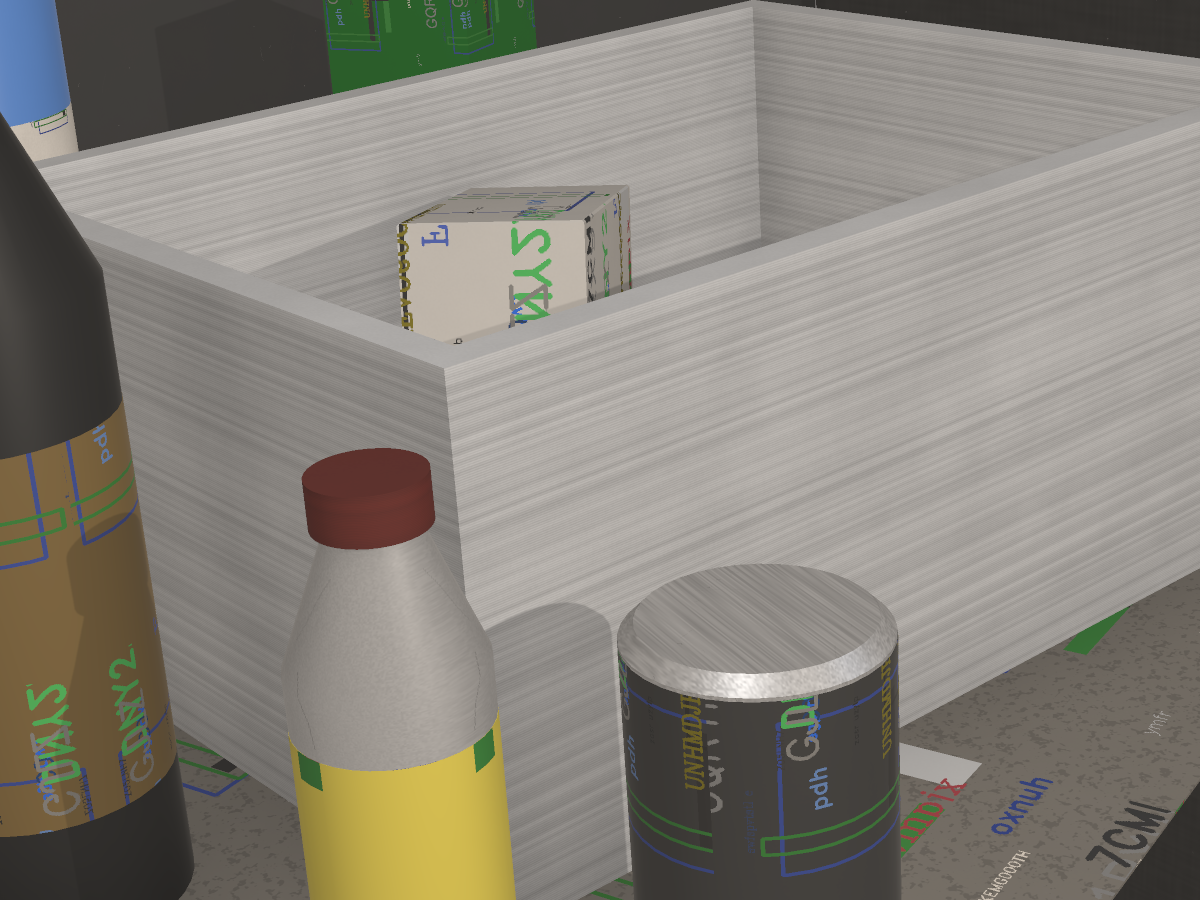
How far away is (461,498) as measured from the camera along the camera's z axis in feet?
1.797

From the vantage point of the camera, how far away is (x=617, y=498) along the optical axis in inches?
23.00

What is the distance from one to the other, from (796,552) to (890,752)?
0.146m

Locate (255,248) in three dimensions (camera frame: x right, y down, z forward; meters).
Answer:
(-0.134, -0.078, 0.828)

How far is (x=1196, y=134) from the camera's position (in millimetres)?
720

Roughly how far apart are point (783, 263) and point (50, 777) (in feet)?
0.813

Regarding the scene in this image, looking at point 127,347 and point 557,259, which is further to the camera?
point 557,259

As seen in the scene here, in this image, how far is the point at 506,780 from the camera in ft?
1.913

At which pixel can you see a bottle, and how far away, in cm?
(391,698), 49.2 cm

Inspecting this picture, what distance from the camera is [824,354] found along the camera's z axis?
2.050 feet

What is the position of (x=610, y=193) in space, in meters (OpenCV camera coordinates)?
(0.004, -0.099, 0.824)

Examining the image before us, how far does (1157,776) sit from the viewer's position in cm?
65.5

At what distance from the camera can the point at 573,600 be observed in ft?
1.912

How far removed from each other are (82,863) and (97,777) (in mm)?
26

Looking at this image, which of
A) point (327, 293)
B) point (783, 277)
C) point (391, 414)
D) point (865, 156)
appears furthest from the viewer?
point (865, 156)

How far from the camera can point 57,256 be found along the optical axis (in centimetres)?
55.4

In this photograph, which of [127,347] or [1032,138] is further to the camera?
[1032,138]

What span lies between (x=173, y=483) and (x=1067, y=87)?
0.395 metres
